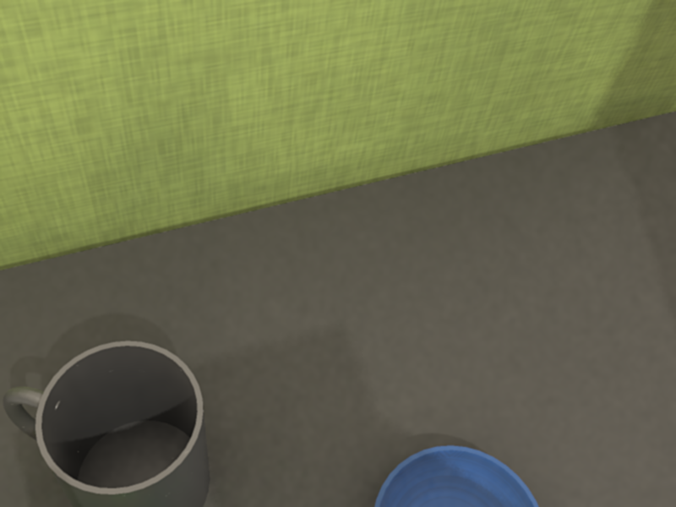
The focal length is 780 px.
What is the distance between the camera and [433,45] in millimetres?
626

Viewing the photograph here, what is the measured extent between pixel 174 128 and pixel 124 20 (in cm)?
10.9

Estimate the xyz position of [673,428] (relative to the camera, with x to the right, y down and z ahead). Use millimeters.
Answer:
(248, 130, 580)

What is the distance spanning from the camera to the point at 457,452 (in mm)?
521

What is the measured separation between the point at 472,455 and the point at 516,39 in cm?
34.7

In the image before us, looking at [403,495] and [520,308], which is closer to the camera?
[403,495]

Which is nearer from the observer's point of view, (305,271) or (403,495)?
(403,495)

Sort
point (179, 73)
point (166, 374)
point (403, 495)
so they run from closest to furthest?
1. point (166, 374)
2. point (403, 495)
3. point (179, 73)

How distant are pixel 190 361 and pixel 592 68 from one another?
0.46m

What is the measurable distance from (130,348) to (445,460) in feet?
0.72

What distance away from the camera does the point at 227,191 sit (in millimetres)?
681

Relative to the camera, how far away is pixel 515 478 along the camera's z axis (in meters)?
0.51

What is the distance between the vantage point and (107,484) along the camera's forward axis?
1.677ft

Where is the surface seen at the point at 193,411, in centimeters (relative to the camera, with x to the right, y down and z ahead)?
(-8.9, 9.6, 48.0)

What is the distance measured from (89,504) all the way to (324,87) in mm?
354

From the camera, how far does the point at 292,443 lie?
544 mm

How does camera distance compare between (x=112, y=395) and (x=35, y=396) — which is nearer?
(x=35, y=396)

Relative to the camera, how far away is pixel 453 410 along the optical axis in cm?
57.0

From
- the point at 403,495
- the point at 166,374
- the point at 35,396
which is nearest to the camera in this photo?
the point at 35,396

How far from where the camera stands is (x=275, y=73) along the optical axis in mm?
587

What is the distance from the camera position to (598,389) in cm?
59.2

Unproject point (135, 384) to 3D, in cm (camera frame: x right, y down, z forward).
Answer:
(-12.7, 8.2, 49.1)

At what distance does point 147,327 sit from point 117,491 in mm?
195
